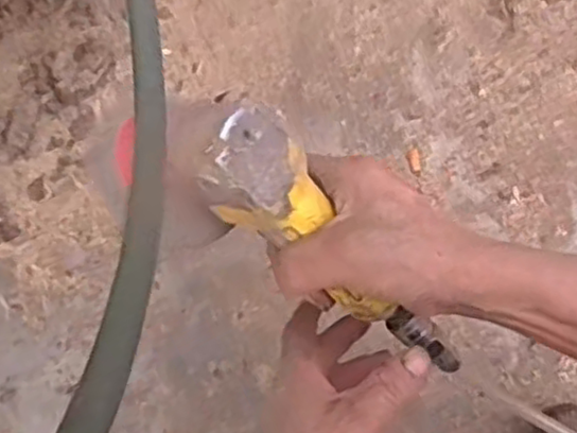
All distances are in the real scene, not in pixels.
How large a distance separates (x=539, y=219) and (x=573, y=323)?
355 mm

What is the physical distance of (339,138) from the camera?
769mm

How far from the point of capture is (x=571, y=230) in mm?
726

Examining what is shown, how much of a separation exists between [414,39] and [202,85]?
0.778ft

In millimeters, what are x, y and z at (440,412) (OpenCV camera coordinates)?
(143, 184, 681)

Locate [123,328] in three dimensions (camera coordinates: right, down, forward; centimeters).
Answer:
(-4.4, 3.0, 19.5)

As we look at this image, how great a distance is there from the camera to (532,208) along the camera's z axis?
0.732 meters

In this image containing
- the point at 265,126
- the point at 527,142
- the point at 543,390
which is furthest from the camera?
the point at 527,142

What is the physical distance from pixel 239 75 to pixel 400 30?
0.185 meters

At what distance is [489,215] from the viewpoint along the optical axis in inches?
29.02

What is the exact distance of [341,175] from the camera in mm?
407

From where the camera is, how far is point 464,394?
68.2 centimetres

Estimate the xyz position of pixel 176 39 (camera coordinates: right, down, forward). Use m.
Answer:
(-0.122, -0.192, 0.800)

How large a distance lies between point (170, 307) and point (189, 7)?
335 mm

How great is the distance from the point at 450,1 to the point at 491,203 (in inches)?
9.35

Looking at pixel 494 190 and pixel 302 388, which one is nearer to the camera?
pixel 302 388

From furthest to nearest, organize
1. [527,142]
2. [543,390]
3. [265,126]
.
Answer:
[527,142] → [543,390] → [265,126]

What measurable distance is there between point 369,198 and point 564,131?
44.1 centimetres

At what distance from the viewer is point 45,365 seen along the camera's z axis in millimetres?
705

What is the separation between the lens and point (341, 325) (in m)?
0.498

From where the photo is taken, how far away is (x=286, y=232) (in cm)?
40.4

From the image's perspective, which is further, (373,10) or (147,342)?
(373,10)

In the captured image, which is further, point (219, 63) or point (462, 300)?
point (219, 63)
